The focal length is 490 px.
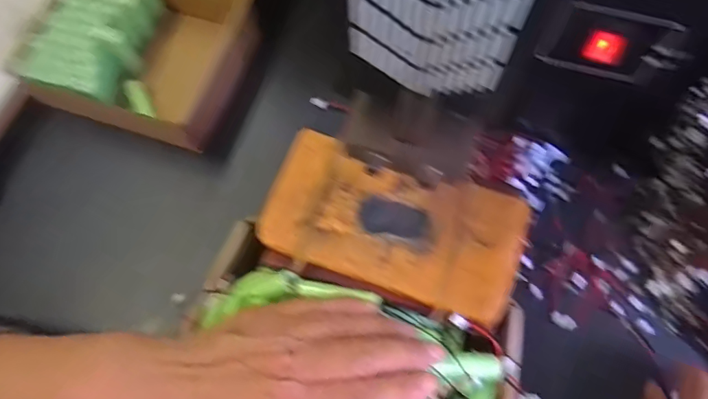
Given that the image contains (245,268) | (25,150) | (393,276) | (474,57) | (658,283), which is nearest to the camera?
(474,57)

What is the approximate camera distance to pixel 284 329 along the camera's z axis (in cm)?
25.8

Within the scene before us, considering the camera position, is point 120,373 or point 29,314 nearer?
point 120,373

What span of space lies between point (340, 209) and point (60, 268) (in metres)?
0.265

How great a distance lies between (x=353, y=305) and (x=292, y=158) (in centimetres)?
10.1

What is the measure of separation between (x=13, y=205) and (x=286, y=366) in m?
0.315

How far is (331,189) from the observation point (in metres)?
0.307

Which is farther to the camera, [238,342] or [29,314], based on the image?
[29,314]

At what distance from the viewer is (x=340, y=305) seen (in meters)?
0.284

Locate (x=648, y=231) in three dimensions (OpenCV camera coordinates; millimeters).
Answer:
(232, 25, 386)

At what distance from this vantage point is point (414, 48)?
0.166 meters

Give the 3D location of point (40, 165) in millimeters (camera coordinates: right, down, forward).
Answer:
(-265, -29, 417)

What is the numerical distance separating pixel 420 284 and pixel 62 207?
1.048 ft

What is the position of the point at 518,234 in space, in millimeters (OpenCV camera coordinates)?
(99, 21, 294)

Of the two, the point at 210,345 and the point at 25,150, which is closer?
the point at 210,345

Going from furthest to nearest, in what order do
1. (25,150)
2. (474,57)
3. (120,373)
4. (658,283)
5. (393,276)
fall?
1. (25,150)
2. (658,283)
3. (393,276)
4. (120,373)
5. (474,57)

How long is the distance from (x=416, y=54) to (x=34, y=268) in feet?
1.265

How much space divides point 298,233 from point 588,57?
0.210 metres

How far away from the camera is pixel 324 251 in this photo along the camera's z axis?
0.298 m

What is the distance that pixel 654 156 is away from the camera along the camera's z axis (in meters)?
0.394

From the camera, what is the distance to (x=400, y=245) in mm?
294

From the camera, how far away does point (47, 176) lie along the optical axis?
41.8 cm

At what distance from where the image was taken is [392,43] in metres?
0.167
